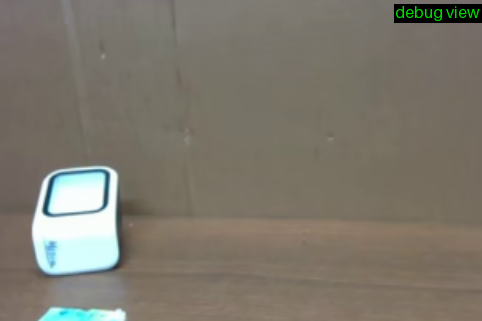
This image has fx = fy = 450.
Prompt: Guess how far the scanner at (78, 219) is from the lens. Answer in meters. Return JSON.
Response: {"result_m": 0.494}

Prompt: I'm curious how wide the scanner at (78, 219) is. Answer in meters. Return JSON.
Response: {"result_m": 0.094}

